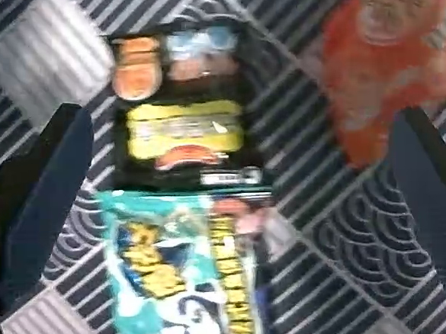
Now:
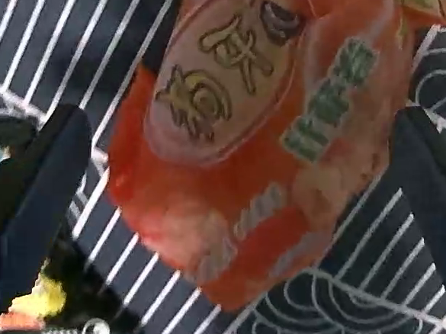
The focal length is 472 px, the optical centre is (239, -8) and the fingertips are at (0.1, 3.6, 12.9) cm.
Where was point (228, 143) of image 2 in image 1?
[395, 36]
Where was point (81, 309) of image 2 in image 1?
[245, 157]
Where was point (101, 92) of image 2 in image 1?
[310, 10]
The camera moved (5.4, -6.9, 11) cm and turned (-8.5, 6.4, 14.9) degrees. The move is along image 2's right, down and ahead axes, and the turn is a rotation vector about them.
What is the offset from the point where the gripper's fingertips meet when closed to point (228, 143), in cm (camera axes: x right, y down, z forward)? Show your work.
Same point in image 1: (395, 36)
Lens distortion: small
Corrected for the turn = (395, 36) rotated by (8.5, -6.4, -14.9) degrees = (336, -68)
Shift in y = -68 - 143 = -211 px
Pixels from centre = -68 - (-8) = -60 px
Depth = (focal length · move down - pixels from centre · move ahead) / shift = (472 · (-6.9) - (-60) · 11) / (-211) = (-3256.8 - (-660)) / (-211) = -2596.8 / (-211) = 12.3 cm
Right of the camera ≈ -0.3 cm
Down from the camera ≈ 4.1 cm
From the fingertips = (right, down, depth) - fingertips = (-0.3, 4.1, 12.3) - (0.1, 3.6, 12.9) = (-0.4, 0.5, -0.6) cm
Between the fingers? yes
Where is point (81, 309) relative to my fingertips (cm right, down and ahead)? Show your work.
Same point in image 1: (245, 157)
Lens distortion: too large to triangulate
Depth ≈ 14.0 cm
Right of the camera ≈ -5.9 cm
Down from the camera ≈ 11.9 cm
From the fingertips = (right, down, depth) - fingertips = (-5.9, 11.9, 14.0) - (0.1, 3.6, 12.9) = (-6.0, 8.3, 1.1) cm
Between the fingers? no
